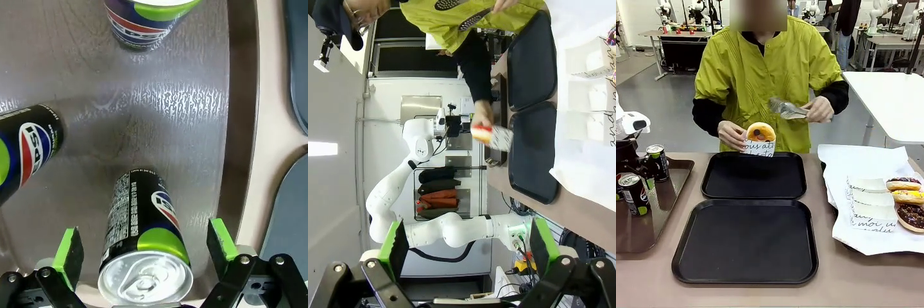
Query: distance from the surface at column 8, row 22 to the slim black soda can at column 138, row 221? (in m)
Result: Straight line: 0.211 meters.
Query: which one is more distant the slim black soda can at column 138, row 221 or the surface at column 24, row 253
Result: Farther: the surface at column 24, row 253
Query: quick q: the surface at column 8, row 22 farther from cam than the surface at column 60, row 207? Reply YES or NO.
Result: NO
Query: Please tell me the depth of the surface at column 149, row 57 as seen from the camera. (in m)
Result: Estimated at 0.188 meters.
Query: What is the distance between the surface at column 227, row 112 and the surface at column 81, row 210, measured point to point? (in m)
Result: Just about 0.175 meters.
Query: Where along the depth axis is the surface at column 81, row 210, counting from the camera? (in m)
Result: About 0.226 meters from the camera.
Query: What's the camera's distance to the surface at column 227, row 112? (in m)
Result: It's 0.208 meters away.
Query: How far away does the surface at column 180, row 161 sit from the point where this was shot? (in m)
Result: 0.218 meters or so.
